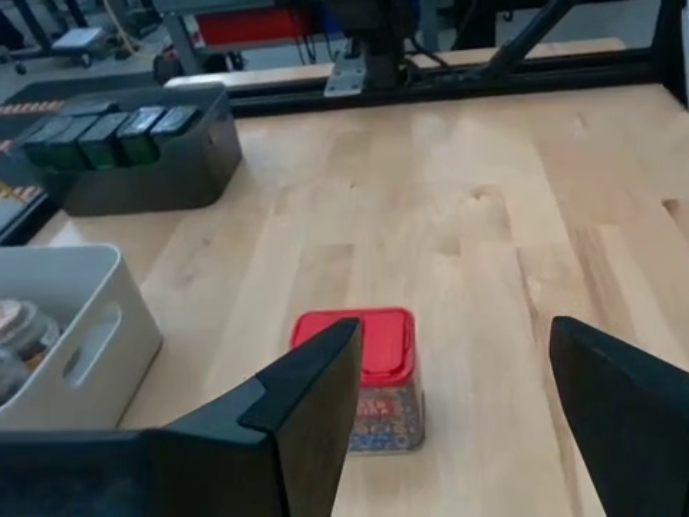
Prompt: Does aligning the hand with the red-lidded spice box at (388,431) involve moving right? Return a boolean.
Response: False

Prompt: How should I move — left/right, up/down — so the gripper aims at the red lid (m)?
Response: left by 0.022, then down by 0.063

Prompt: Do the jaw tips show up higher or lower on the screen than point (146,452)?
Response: Higher

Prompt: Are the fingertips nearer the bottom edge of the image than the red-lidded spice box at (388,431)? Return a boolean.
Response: False

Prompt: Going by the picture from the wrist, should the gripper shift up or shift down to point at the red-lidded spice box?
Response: down

